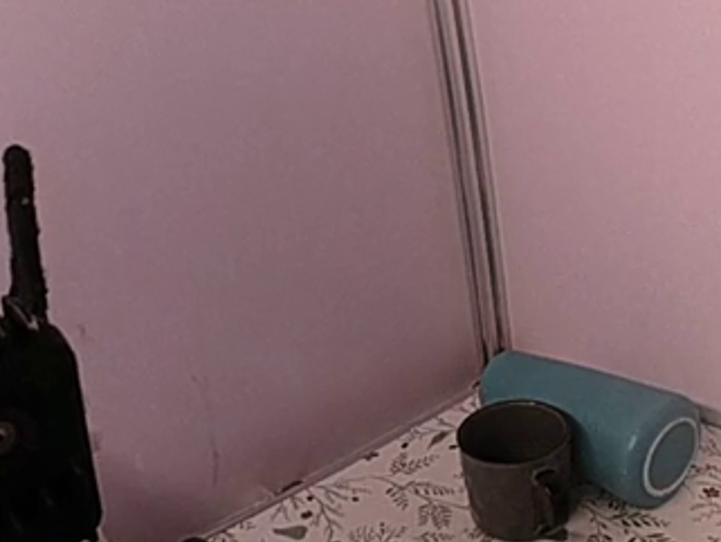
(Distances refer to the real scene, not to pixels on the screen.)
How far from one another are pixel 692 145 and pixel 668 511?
1.009 feet

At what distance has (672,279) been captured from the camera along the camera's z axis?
2.188ft

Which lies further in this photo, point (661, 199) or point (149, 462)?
point (149, 462)

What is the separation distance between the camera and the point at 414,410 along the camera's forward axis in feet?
2.864

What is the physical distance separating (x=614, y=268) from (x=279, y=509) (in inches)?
15.54

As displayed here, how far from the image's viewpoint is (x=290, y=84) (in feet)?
2.305

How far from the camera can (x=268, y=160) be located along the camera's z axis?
2.324ft

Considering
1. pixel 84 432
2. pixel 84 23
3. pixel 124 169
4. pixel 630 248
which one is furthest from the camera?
pixel 630 248

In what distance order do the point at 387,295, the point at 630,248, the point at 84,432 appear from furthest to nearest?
1. the point at 387,295
2. the point at 630,248
3. the point at 84,432

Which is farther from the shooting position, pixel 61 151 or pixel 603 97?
pixel 603 97

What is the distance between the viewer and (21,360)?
12.0cm

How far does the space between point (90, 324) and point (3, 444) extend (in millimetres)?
549

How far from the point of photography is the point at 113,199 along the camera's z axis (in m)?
0.633

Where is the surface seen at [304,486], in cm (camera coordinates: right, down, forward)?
(-5.4, 20.8, 72.0)

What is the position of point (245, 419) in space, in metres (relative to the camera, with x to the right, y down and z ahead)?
(-0.114, 0.148, 0.751)

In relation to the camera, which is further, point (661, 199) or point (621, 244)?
point (621, 244)

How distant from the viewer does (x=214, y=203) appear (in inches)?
27.05

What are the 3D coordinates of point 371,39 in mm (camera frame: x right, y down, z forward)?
(11, -230, 742)

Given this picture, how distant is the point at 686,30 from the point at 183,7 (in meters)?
0.427

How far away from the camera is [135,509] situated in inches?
27.52

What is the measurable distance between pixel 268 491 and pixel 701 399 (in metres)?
0.447

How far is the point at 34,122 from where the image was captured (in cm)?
58.1

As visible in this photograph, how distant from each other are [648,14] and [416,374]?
465mm
